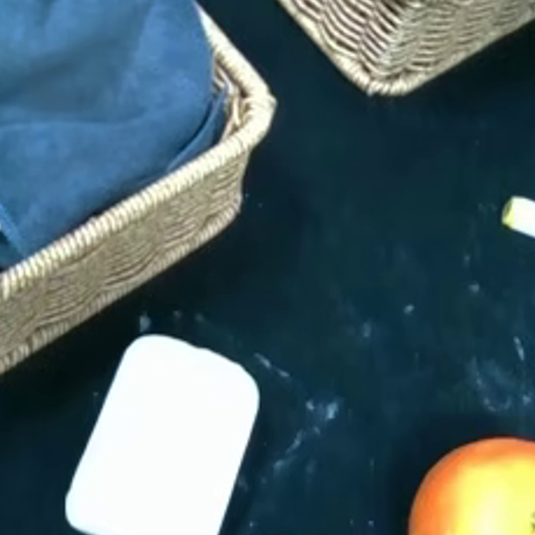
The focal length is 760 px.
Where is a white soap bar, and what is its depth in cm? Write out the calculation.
Pixel: (160, 463)
Edges: (96, 424), (236, 475)
Span in the image = sqrt((236 - 96)^2 + (475 - 424)^2) = 149 px
Actual span ≈ 5.9 cm
Depth = focal length * actual span / span in the image = 760 * 5.9 / 149 = 30.1 cm
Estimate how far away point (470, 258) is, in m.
0.373
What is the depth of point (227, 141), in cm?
29.6
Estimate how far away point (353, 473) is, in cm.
32.5
